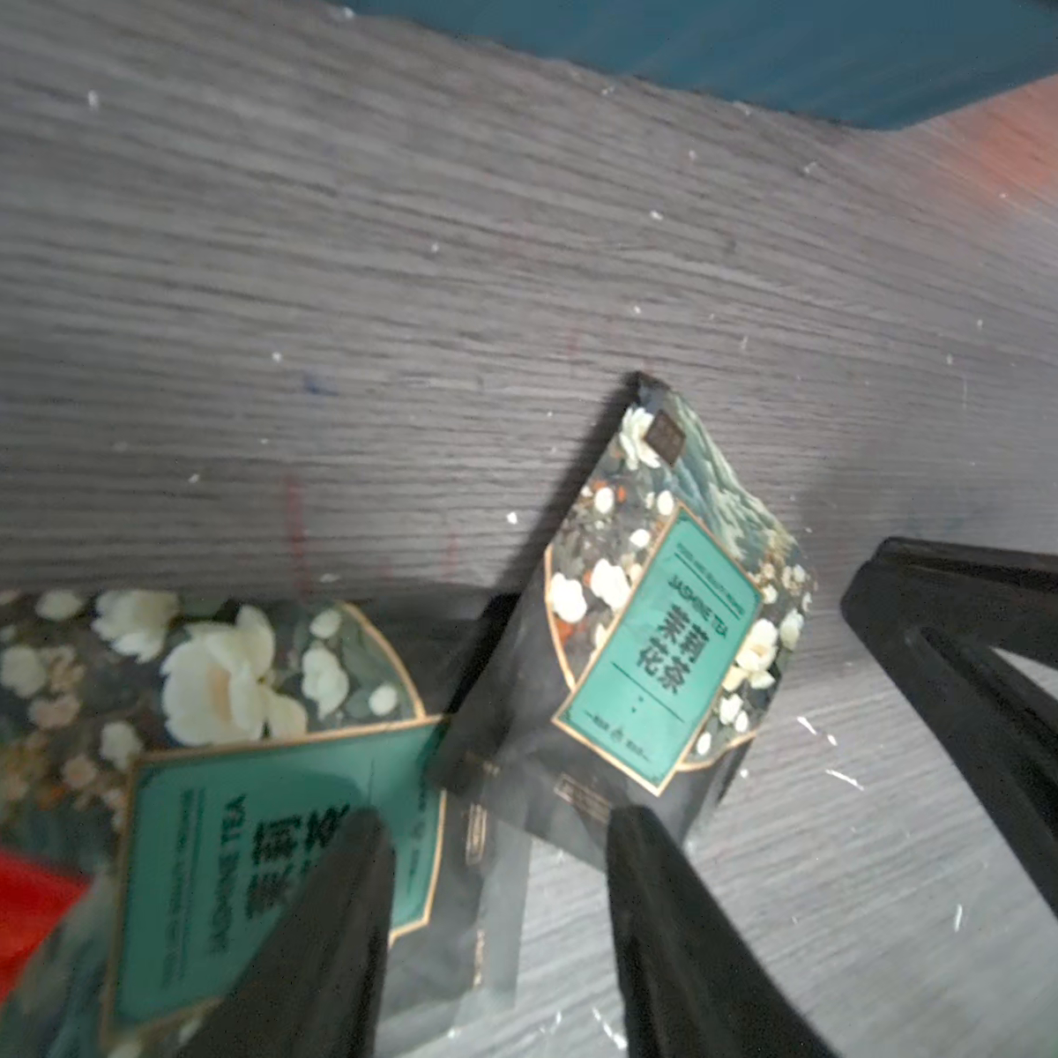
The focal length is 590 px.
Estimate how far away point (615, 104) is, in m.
0.117
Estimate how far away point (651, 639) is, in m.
0.124
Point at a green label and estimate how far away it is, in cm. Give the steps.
Position in the image: (647, 692)
Edges: (609, 757), (725, 556)
Size in the image = sqrt((725 - 609)^2 + (757 - 556)^2) = 232 px
Physical size: about 4.8 cm
Distance = focal length * physical size / size in the image = 590 * 4.8 / 232 = 12.2 cm
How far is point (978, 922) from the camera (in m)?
0.220
